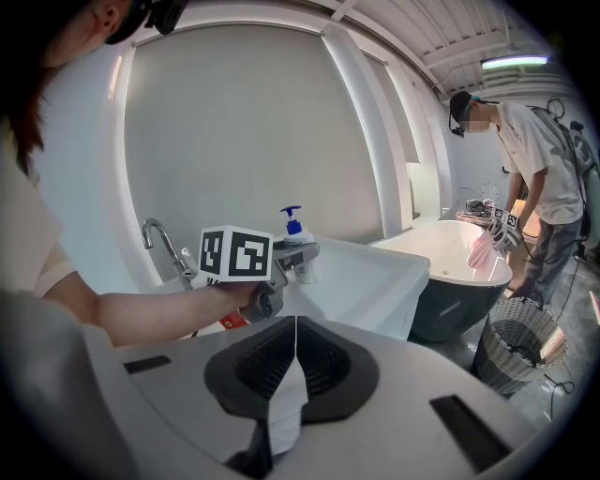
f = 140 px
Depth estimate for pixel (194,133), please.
467 millimeters

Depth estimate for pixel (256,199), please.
652 millimeters

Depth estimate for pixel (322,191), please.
802 millimeters

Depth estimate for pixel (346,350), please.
60 millimeters

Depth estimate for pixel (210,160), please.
530 millimeters

